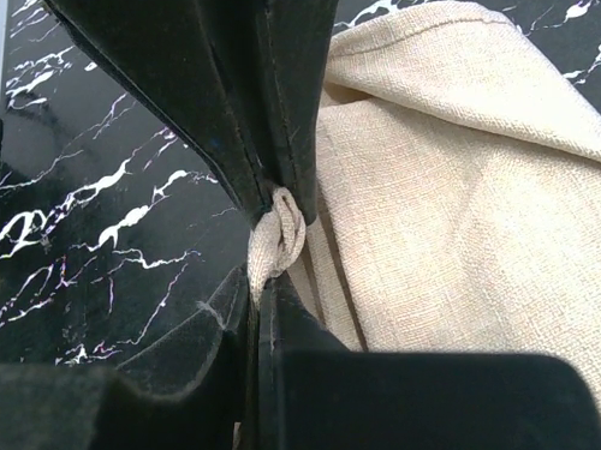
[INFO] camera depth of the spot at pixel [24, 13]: 16.2 in
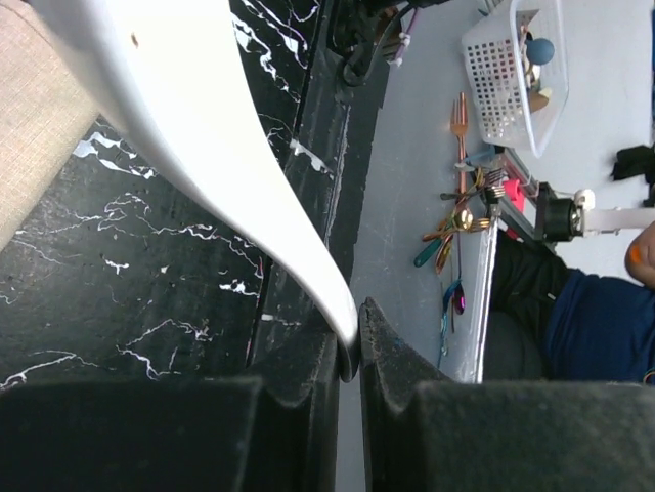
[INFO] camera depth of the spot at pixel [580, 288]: 40.6 in
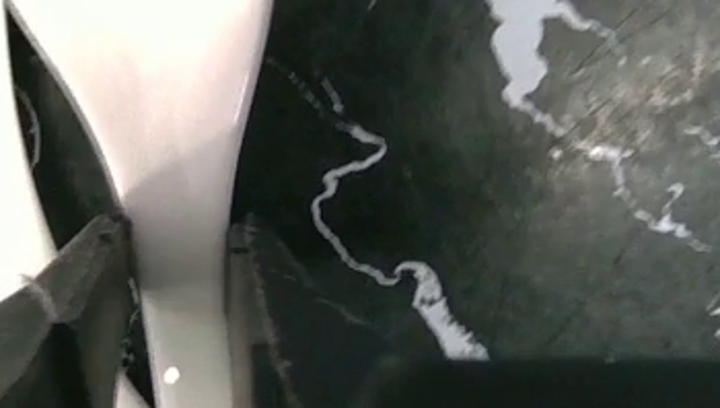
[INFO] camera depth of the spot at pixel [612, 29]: 5.2 in
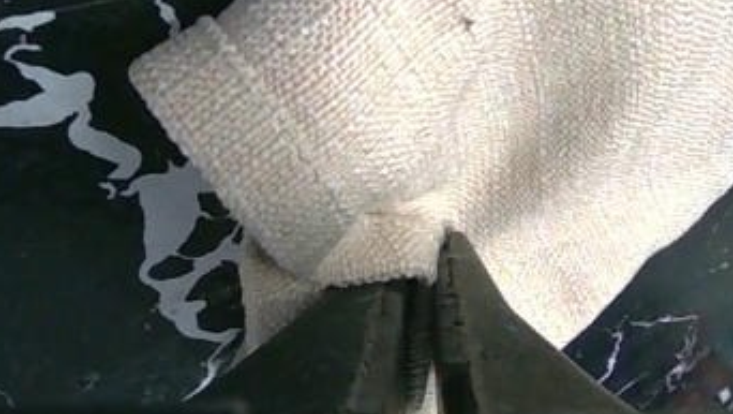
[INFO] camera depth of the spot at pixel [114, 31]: 4.0 in
